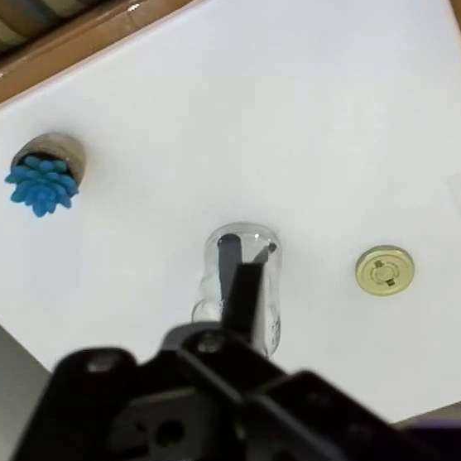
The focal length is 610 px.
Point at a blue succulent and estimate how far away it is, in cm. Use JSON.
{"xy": [46, 187], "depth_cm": 53.7}
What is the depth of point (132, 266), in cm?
68.1
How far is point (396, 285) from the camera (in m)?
0.702
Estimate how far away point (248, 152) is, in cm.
60.7
